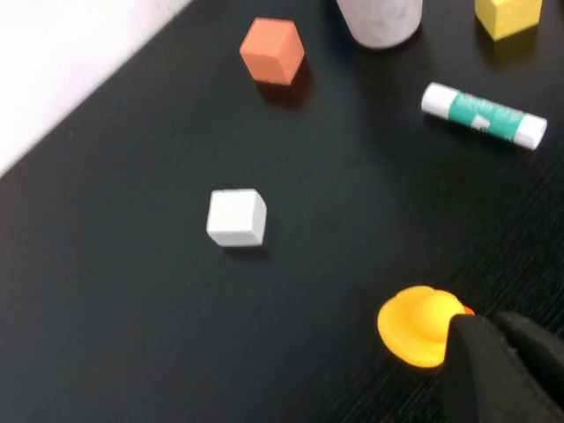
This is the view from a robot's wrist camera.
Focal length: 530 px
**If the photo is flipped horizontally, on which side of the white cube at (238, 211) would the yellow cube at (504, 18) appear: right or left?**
left

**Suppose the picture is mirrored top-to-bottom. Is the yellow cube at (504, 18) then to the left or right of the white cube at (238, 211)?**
right

